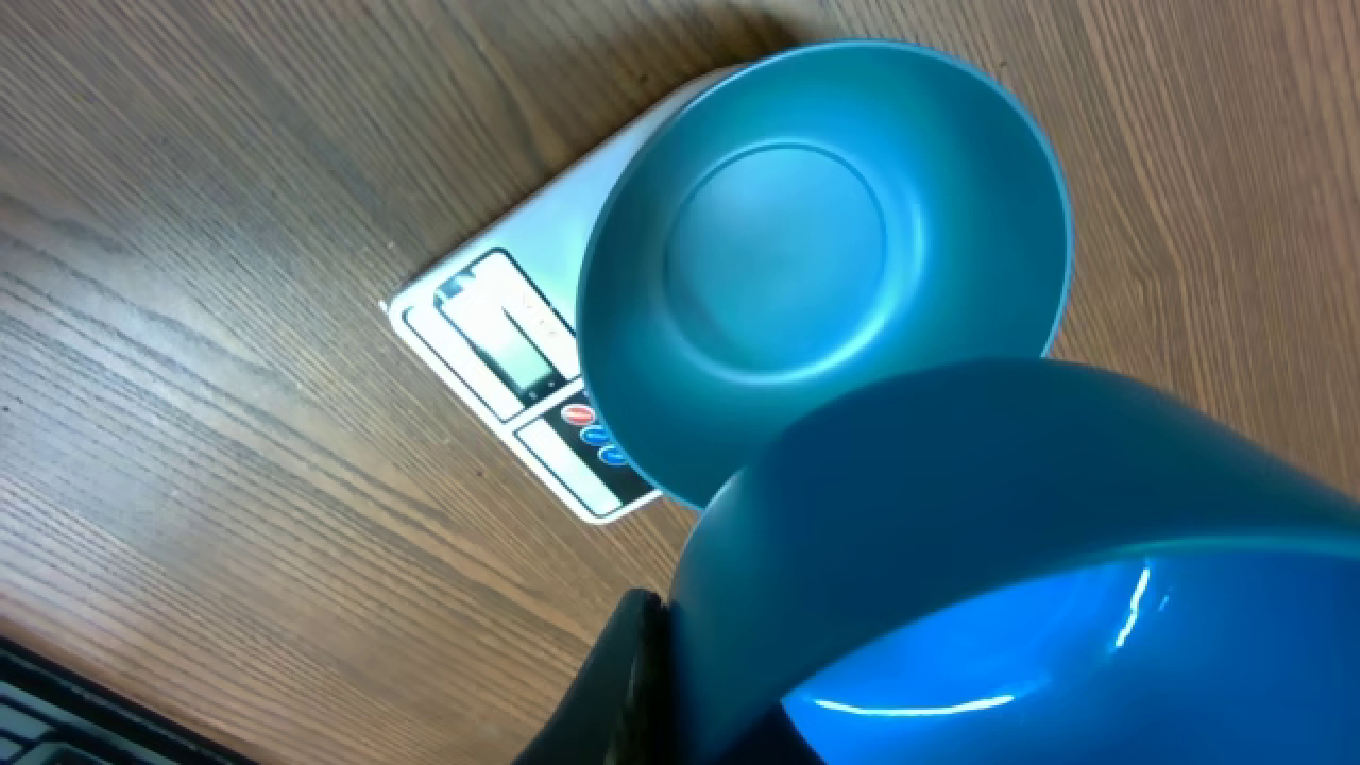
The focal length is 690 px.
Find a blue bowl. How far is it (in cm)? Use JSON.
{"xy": [829, 253], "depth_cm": 28.3}
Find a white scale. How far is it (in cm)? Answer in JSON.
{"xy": [483, 311], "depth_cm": 28.9}
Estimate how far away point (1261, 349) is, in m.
0.403
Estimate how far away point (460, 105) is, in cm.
26.9
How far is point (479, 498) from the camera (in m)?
0.352
